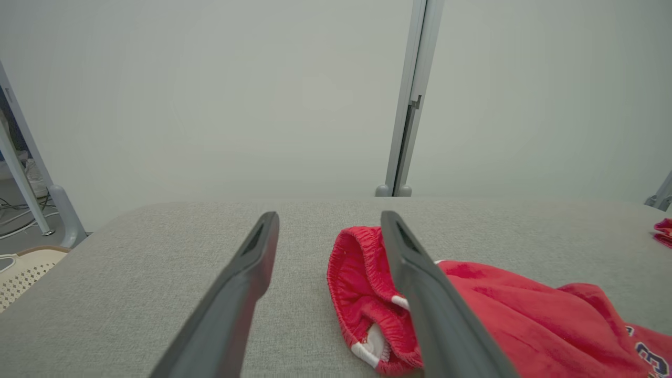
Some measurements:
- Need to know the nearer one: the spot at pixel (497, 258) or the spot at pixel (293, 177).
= spot at pixel (497, 258)
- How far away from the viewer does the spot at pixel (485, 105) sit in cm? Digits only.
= 71.4
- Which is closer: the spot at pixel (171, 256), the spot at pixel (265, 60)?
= spot at pixel (171, 256)
